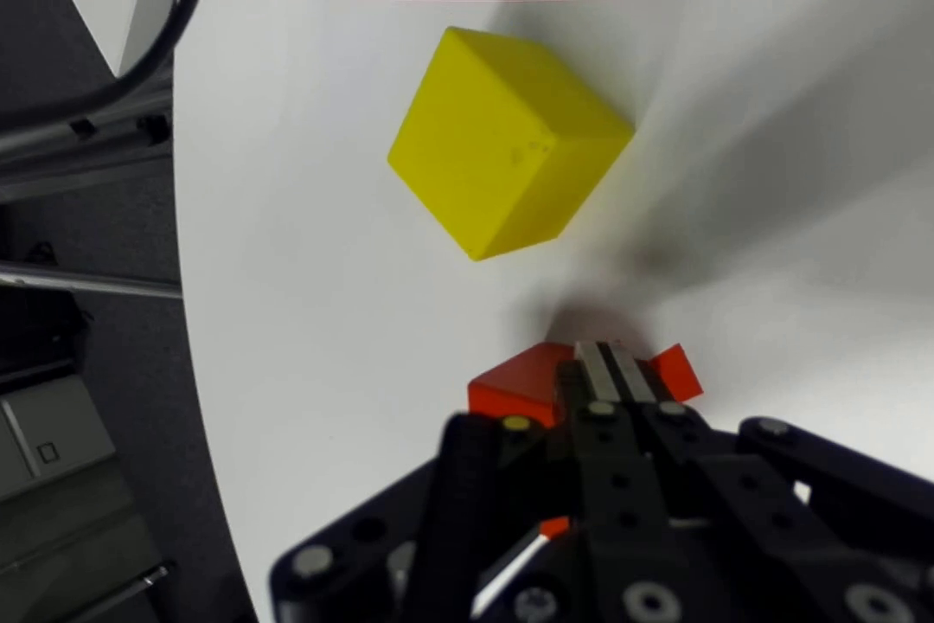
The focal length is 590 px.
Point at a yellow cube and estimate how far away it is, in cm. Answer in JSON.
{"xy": [513, 139], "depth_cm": 16.6}
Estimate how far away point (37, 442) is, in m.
2.809
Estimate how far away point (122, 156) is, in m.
0.730
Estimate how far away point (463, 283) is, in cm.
26.0
